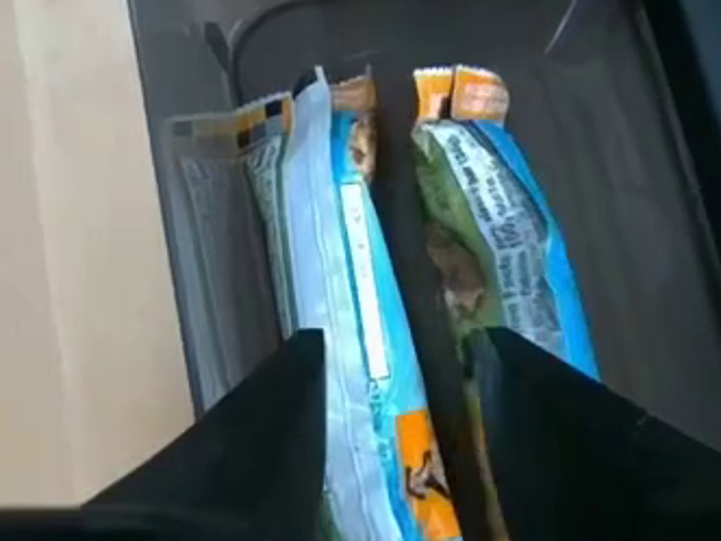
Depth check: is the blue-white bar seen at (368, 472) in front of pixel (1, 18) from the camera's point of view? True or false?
True
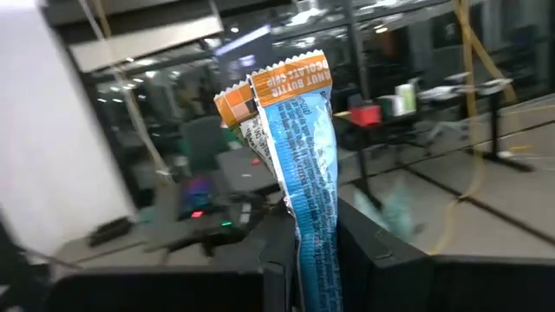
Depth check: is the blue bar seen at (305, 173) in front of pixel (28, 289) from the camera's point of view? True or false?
True
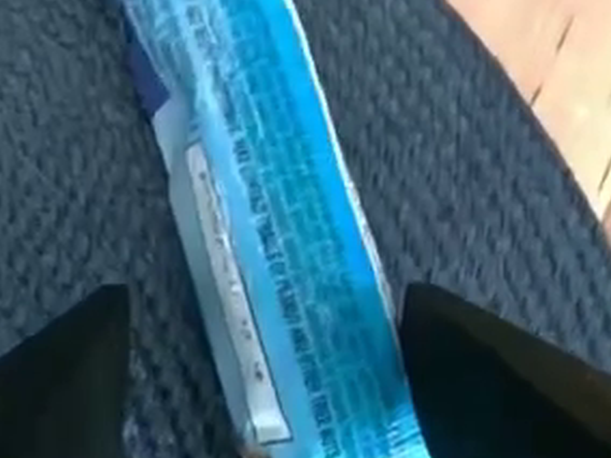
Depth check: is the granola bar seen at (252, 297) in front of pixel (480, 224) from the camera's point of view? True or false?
True
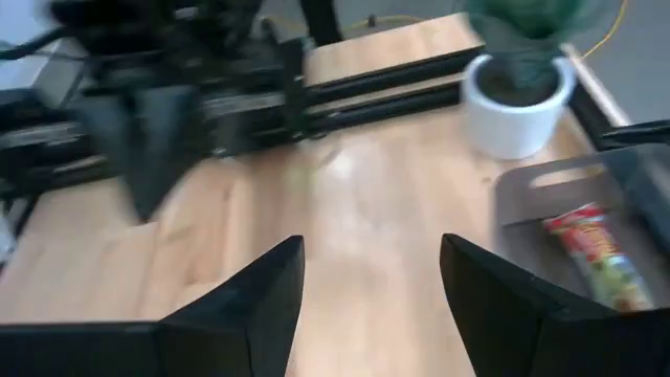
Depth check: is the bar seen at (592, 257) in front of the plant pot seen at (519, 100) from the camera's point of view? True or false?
True
